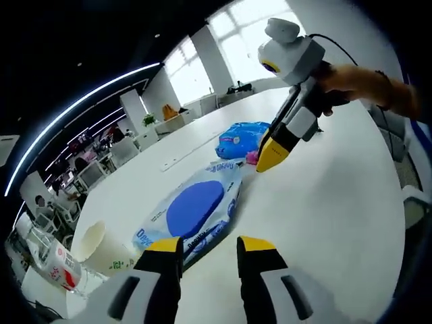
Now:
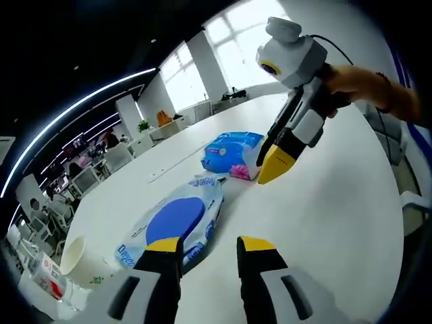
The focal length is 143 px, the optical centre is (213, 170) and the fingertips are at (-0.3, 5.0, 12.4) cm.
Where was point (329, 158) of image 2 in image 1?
[332, 152]
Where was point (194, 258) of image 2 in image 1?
[218, 235]
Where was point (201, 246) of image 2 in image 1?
[224, 223]
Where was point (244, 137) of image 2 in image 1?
[257, 126]
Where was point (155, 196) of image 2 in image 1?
[171, 182]
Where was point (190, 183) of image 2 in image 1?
[207, 169]
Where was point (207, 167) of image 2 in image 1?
[221, 155]
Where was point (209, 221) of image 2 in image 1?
[230, 200]
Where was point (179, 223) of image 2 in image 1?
[200, 205]
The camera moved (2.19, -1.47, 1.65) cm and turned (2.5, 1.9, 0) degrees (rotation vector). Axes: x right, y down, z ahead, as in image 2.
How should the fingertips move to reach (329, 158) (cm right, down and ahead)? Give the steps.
Match in image 1: (332, 152)
Lens distortion: too large to triangulate
Depth by eye ≈ 20.7 cm
Right of the camera ≈ 22.3 cm
Down from the camera ≈ -2.3 cm
From the fingertips = (right, down, depth) - fingertips = (22.3, -2.3, 20.7) - (-0.3, 5.0, 12.4) = (22.6, -7.3, 8.3) cm
Is that point where the fingertips would close? no
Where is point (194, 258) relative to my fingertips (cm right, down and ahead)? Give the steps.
Match in image 1: (218, 235)
Lens distortion: too large to triangulate
Depth by eye ≈ 14.2 cm
Right of the camera ≈ -2.2 cm
Down from the camera ≈ 10.1 cm
From the fingertips = (right, down, depth) - fingertips = (-2.2, 10.1, 14.2) - (-0.3, 5.0, 12.4) = (-1.9, 5.1, 1.8) cm
Is that point where the fingertips would close? no
